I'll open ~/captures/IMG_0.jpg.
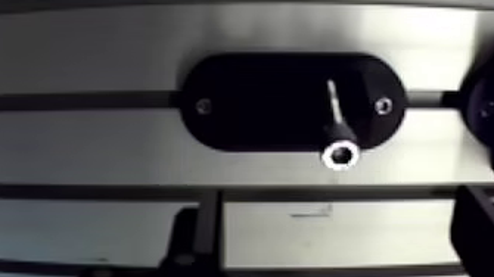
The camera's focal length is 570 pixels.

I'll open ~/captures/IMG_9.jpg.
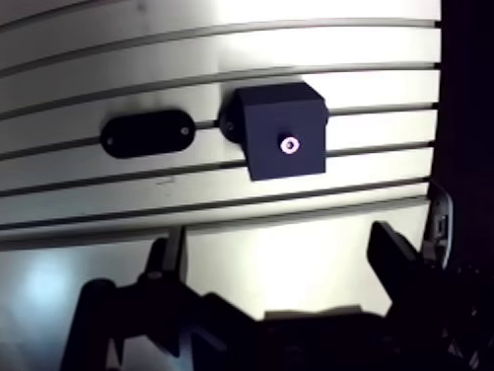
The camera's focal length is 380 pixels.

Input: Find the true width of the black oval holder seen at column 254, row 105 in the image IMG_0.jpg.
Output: 1.7 inches
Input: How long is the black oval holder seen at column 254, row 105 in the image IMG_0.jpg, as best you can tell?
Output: 4.1 inches
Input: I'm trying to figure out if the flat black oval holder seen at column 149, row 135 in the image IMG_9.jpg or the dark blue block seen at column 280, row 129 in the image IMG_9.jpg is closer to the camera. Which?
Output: the dark blue block
